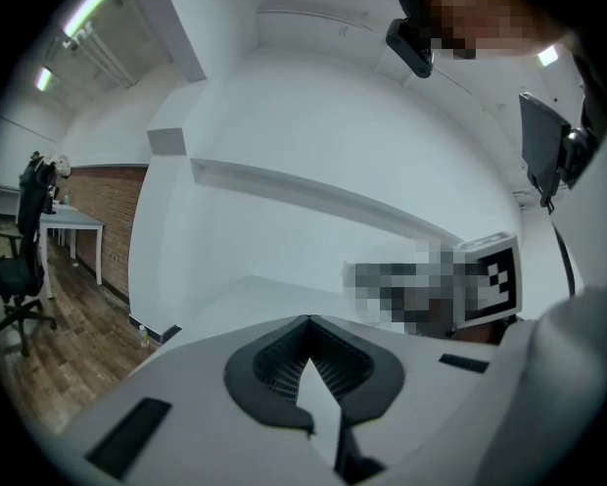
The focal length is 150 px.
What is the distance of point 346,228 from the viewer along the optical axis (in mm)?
1126

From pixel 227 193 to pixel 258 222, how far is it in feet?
1.134

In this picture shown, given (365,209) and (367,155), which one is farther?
(365,209)

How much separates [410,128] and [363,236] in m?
1.162

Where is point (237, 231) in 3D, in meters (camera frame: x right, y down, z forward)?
(-0.496, -0.085, 1.057)

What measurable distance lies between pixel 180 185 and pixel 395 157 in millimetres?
1647

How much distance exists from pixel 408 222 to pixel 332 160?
87.2cm

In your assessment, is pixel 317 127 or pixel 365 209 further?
pixel 365 209

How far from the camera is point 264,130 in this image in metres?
0.901

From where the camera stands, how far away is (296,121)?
917 millimetres

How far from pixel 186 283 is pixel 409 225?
1.998m

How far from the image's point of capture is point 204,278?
3.402ft

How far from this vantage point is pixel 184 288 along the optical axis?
1.017 meters

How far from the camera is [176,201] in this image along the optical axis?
2.781 ft

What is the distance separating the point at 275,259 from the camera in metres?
1.087

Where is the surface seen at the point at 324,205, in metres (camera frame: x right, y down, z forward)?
(0.161, -0.292, 1.112)

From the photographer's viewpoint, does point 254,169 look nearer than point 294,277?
Yes

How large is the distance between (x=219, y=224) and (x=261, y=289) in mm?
607

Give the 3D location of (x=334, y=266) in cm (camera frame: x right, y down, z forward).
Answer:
(23.9, 17.9, 112.1)

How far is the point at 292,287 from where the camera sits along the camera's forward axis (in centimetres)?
102.4

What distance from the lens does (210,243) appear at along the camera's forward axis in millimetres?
1038
